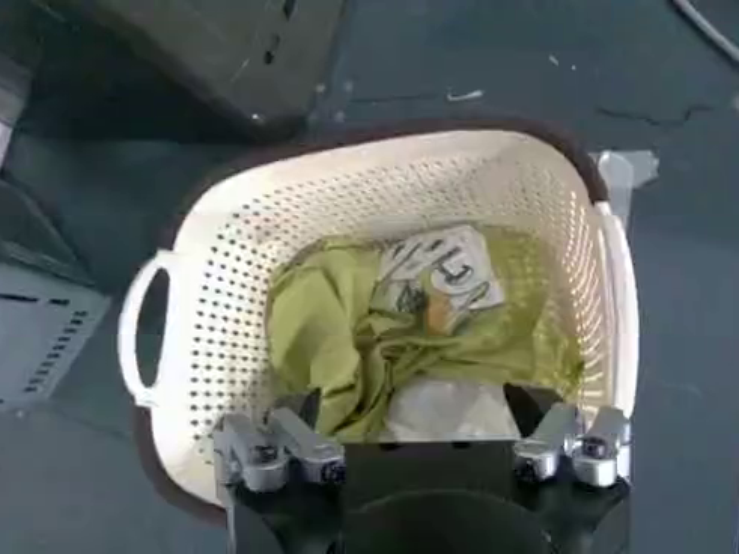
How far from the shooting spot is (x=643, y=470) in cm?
41.5

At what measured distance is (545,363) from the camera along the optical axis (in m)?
0.415

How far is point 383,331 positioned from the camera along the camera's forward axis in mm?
484

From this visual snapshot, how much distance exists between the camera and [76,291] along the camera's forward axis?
0.652m

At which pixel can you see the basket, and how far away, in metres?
(363, 166), 0.400 metres

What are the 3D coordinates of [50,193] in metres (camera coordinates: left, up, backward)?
(0.504, 0.132, -0.811)

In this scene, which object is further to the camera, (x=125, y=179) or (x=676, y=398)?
(x=125, y=179)

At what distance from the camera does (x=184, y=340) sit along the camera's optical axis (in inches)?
17.40

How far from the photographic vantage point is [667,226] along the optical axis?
44.6 cm

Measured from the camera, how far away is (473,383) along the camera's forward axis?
0.442 metres

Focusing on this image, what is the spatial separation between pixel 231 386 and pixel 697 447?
0.417 metres

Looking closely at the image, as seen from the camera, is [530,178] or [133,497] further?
[133,497]

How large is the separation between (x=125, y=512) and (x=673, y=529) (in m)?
0.607

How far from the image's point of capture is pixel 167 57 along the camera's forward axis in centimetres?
49.8

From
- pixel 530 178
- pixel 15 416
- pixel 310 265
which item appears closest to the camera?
pixel 530 178

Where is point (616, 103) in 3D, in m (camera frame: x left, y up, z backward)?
(-0.249, 0.175, -0.488)

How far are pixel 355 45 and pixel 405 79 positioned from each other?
3.66 inches

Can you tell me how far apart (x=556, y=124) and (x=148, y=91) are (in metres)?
0.452
